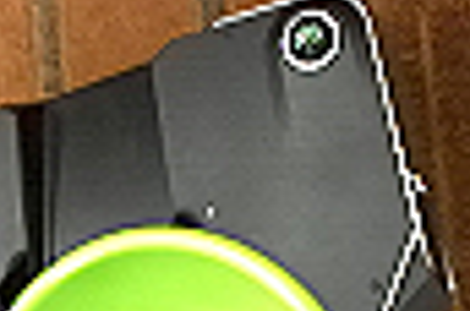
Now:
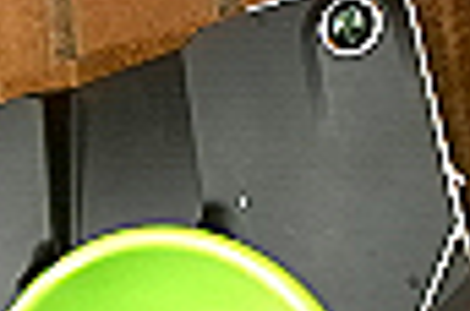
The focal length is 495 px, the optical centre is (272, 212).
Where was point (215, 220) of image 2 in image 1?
hidden
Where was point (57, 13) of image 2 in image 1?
[46, 48]
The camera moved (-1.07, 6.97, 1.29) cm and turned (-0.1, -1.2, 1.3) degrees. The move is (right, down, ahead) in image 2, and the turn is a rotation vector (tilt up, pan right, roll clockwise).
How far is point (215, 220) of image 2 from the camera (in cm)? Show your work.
Same point in image 1: hidden, so can't triangulate
Estimated depth ≈ 49.3 cm
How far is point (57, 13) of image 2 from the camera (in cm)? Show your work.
Same point in image 1: (46, 48)
Lens distortion: small
Without the rotation = (46, 48) rotated by (0.1, 1.2, -1.3) degrees = (55, 54)
Shift in y = 54 - 13 = 41 px
Pixels from centre = 54 - 212 = -158 px
Depth = (focal length × move down - pixels from centre × move ahead) / shift = (495 × 6.97 - (-158) × 1.29) / 41 = (3450.15 - (-203.82)) / 41 = 3653.97 / 41 = 89.1 cm
